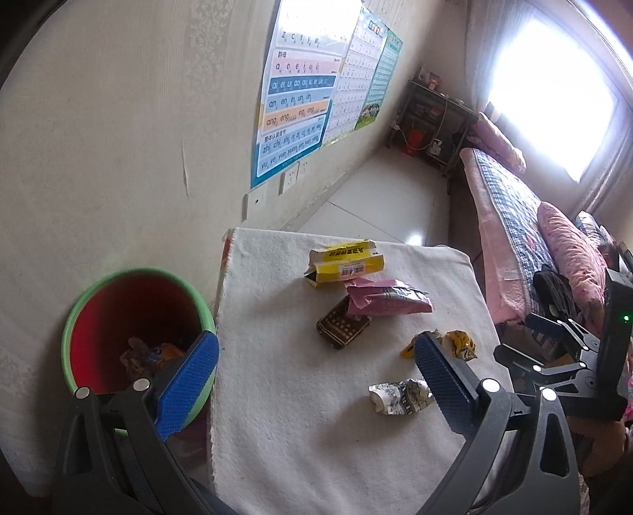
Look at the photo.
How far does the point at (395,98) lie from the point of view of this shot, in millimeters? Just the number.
1477

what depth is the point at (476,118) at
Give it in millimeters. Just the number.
1525

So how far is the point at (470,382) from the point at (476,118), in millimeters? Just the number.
2422

